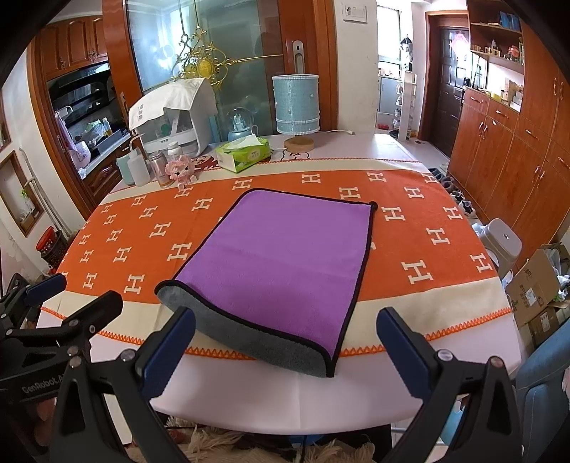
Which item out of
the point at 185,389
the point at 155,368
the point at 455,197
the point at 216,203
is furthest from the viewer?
the point at 455,197

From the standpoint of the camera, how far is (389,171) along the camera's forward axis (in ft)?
1.75

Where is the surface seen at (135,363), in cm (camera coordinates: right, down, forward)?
(-6.0, 4.8, 6.2)

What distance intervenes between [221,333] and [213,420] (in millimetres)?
126

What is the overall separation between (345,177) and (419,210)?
0.20 m

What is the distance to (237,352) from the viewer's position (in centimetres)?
26.5

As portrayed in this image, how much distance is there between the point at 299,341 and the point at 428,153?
302.8cm

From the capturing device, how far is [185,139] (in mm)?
641

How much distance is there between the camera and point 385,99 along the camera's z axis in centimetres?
244.4

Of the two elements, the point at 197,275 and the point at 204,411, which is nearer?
the point at 204,411

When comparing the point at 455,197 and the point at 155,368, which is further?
the point at 455,197

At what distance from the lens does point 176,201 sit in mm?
525

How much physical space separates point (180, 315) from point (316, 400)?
21.3 centimetres

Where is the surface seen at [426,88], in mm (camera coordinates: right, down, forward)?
(1957, -2166, 1948)

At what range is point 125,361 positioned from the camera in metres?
0.06

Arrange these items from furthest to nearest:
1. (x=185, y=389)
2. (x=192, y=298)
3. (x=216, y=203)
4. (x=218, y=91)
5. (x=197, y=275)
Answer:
(x=218, y=91), (x=216, y=203), (x=197, y=275), (x=192, y=298), (x=185, y=389)

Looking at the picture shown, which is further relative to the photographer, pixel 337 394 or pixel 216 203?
pixel 216 203

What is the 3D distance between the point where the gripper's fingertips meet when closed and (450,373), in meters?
0.10

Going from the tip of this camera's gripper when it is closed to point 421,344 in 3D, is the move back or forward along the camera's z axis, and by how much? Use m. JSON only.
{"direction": "back", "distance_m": 0.052}

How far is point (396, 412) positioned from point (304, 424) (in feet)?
0.38

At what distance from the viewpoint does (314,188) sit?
498 millimetres

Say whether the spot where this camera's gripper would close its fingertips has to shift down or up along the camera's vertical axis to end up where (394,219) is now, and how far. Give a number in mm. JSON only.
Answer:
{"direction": "up", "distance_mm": 90}

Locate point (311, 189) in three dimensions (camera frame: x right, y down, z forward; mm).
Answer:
(62, -130, 496)

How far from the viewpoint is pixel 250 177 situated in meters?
0.56

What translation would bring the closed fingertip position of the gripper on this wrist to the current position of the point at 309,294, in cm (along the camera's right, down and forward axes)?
(3.5, 3.5, 18.5)

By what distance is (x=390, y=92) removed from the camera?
7.725 ft

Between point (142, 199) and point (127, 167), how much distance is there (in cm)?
18.7
